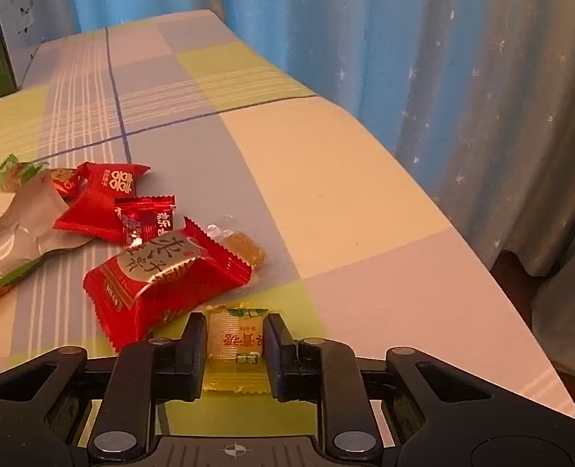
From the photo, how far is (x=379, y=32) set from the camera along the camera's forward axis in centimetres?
71.1

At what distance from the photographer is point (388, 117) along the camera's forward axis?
0.879 m

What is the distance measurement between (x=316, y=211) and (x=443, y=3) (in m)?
0.703

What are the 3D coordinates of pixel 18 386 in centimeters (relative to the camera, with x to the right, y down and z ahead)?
(-5.5, 3.3, 6.8)

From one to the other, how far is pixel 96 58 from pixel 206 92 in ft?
0.685

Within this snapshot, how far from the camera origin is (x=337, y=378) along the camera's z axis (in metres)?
0.080

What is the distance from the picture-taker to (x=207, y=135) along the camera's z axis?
0.968 feet

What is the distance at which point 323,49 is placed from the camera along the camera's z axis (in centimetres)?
72.8

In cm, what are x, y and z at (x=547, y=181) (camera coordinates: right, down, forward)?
(77.1, -14.6, 102.2)

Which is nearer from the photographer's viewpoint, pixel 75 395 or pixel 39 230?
pixel 75 395

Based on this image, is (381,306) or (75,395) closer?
(75,395)

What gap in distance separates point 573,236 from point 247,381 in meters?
1.254

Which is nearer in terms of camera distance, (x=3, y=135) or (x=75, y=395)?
(x=75, y=395)

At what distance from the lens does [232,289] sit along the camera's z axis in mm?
182

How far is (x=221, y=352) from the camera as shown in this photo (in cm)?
12.8

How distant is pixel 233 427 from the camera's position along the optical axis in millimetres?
146

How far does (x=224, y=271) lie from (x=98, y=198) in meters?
0.094
